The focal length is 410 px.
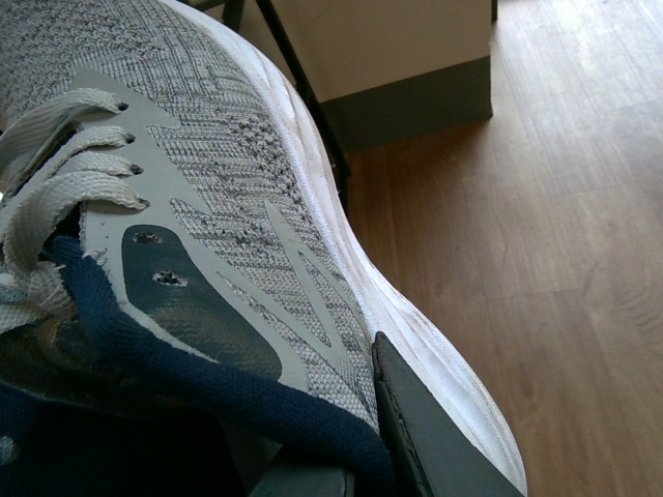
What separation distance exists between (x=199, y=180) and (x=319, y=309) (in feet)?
0.149

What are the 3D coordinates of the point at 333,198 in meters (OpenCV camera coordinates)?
(0.000, -0.019, 0.140)

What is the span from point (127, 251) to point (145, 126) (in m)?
0.044

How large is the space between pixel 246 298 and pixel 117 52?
10.0 centimetres

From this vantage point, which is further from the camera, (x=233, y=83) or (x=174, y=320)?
(x=233, y=83)

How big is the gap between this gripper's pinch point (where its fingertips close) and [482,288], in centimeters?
53.5

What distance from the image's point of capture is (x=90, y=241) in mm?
71

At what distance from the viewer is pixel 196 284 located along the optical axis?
6.9 centimetres

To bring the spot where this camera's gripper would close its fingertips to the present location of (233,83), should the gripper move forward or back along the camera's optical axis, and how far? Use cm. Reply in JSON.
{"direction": "forward", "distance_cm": 2.4}

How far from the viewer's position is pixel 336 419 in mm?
60

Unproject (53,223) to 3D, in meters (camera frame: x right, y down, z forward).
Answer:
(-0.053, -0.006, 0.077)

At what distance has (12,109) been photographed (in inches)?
5.29

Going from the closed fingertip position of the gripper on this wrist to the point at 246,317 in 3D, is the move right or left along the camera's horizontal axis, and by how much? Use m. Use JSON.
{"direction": "left", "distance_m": 0.022}

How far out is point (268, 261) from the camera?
0.082m

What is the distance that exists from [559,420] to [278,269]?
545 millimetres

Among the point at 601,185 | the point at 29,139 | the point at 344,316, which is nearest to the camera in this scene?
the point at 344,316

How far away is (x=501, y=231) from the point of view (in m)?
0.623

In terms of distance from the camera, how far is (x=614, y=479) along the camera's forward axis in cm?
46.4

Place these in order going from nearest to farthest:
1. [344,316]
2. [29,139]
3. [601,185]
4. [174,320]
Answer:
[174,320]
[344,316]
[29,139]
[601,185]

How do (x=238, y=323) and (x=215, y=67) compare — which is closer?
(x=238, y=323)

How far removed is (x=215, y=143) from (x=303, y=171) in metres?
0.027

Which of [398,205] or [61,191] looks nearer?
[61,191]

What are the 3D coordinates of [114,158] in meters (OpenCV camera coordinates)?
(-0.047, -0.020, 0.088)

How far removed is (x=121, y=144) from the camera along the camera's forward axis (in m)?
0.094

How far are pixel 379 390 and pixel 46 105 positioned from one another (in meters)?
0.109

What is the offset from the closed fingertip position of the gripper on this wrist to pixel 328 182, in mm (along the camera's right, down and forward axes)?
(-9, -48, 47)

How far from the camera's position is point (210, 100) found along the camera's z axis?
0.112 meters
